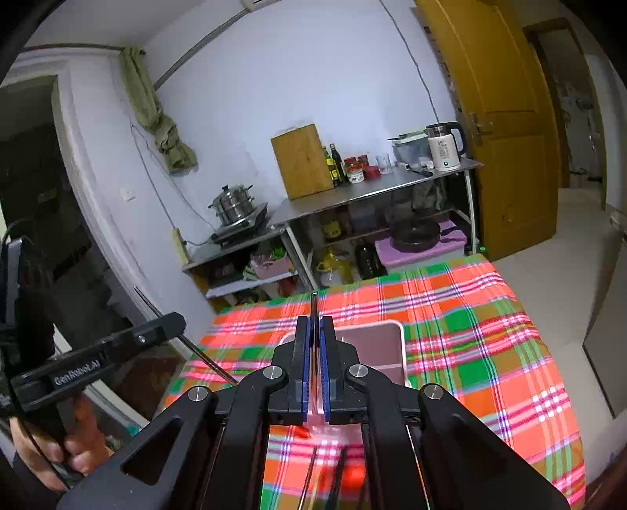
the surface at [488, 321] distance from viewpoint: 0.31 metres.
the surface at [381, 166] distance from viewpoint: 1.32 metres.
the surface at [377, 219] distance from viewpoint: 1.48 metres.
